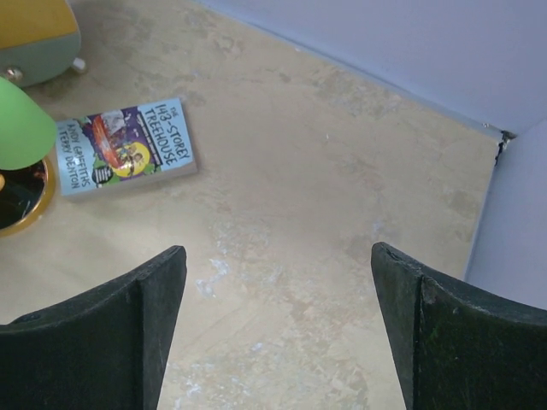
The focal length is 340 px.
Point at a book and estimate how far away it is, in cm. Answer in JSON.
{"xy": [108, 149], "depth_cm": 51.6}
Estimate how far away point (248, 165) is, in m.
0.550
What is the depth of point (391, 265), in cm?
12.1
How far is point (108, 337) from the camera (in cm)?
8.2
